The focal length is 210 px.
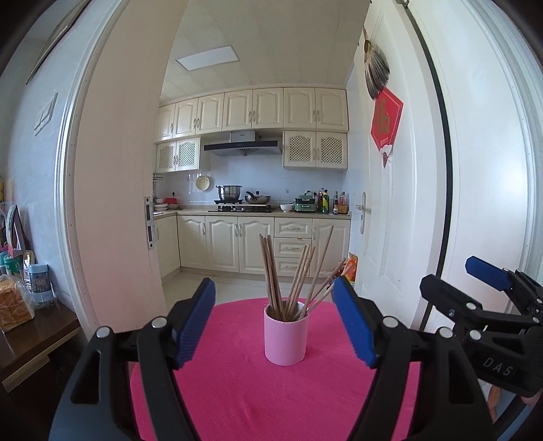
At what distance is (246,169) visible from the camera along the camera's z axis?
2.715 meters

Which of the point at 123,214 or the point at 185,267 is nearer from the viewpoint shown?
the point at 123,214

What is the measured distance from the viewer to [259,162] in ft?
8.754

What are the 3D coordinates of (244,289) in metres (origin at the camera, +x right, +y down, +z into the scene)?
(-0.318, 0.673, 2.180)

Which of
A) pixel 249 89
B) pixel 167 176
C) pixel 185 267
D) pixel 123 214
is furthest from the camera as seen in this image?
pixel 167 176

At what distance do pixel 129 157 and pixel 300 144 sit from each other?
2208 mm

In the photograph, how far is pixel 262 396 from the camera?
0.842 feet

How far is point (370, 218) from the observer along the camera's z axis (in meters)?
1.077

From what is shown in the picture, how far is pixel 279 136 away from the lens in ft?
8.103

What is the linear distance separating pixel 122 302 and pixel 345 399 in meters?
0.507

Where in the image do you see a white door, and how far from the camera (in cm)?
[400, 210], 68.3 cm

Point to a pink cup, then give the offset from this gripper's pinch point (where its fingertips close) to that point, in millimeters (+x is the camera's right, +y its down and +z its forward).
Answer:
(286, 333), offset (22, 146, 189)

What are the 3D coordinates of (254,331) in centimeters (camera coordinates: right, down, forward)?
(-4.5, 24.4, 44.5)

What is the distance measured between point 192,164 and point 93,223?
100.00 inches

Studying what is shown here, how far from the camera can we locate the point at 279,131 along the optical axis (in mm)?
2358

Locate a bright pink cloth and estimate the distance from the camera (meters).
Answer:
(257, 400), 0.246 meters

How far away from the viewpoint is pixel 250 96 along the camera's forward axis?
2217 millimetres

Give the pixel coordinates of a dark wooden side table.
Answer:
(30, 335)

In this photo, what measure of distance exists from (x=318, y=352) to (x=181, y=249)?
249.6 centimetres

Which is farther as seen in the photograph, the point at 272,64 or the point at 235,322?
the point at 272,64

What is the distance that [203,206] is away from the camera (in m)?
2.801
